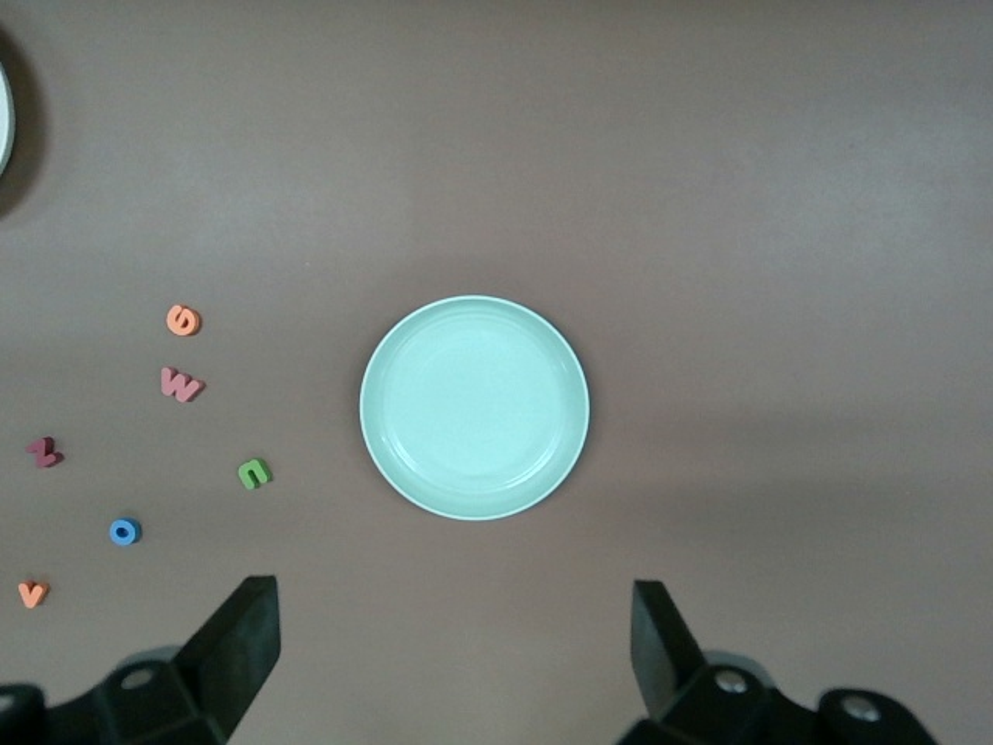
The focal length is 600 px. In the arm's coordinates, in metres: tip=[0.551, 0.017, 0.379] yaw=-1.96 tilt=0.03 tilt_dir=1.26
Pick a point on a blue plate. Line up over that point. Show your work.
Blue plate: pixel (474, 404)
Spot straight below the gripper: (495, 392)
Gap right in the image ≈ -0.019 m
Gap up in the image ≈ -0.011 m
Image right, in the arm's axes = (cos(yaw), sin(yaw)) = (cos(-1.96), sin(-1.96)) = (-0.379, -0.925)
Image up, in the arm's axes = (-sin(yaw), cos(yaw)) = (0.925, -0.379)
Move = gap right × image right + gap up × image up = -0.019 × (-0.379, -0.925) + (-0.011) × (0.925, -0.379) = (-0.003, 0.022) m
New position = tip + move = (0.551, 0.017) + (-0.003, 0.022) = (0.548, 0.039) m
Length of the move = √((-0.003)² + 0.022²) = 0.022 m
Lined up to begin with (within 0.02 m)? 0.022 ≥ 0.02, so no
